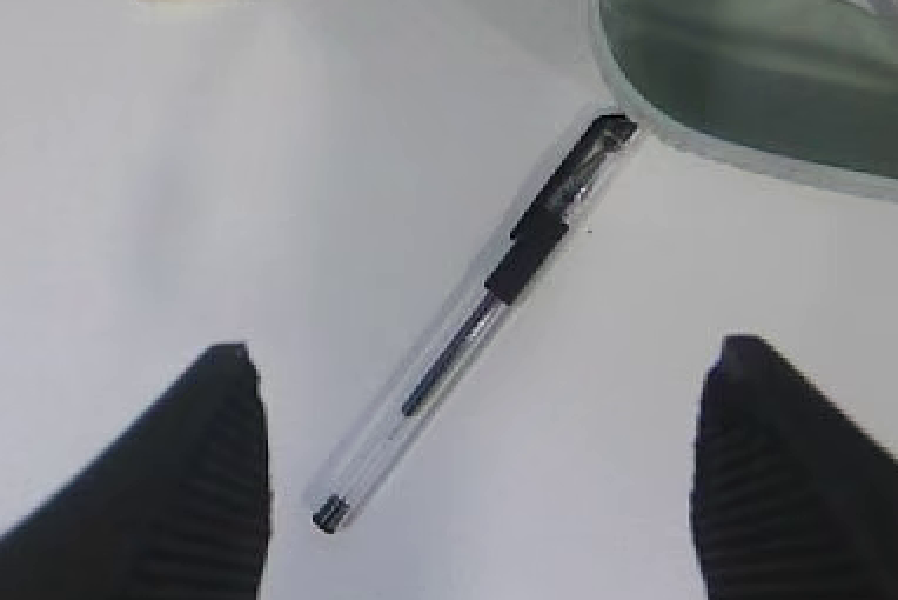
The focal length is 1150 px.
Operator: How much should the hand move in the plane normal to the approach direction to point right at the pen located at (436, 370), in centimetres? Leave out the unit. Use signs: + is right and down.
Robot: [-0.8, 13.6]
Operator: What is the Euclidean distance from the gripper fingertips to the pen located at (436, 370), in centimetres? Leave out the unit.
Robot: 23.1
